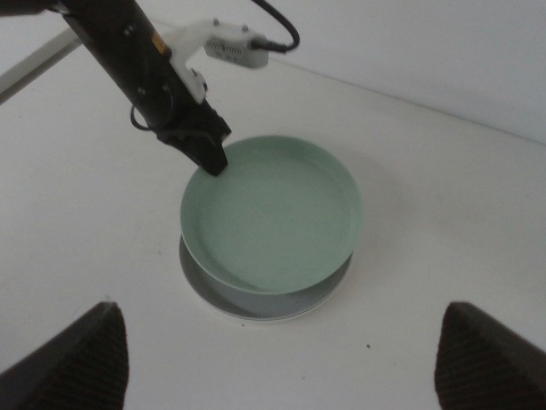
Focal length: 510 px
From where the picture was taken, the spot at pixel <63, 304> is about 523 mm away.
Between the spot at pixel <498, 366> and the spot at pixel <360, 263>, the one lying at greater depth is the spot at pixel <360, 263>.
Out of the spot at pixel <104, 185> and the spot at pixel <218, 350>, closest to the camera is the spot at pixel <218, 350>.
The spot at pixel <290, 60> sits 763 mm from the camera.
